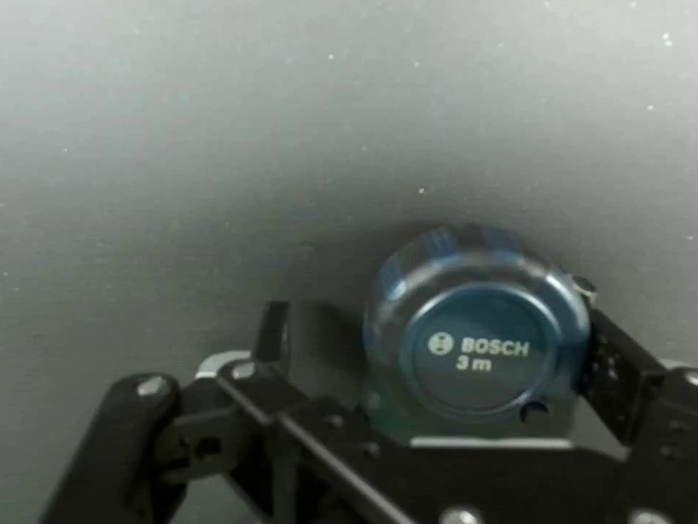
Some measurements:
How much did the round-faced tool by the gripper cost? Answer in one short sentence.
The photo can't tell us what it cost.
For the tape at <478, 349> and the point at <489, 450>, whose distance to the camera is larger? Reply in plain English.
Farther: the tape at <478, 349>
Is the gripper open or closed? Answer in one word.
Open
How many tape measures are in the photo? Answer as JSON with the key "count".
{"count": 1}
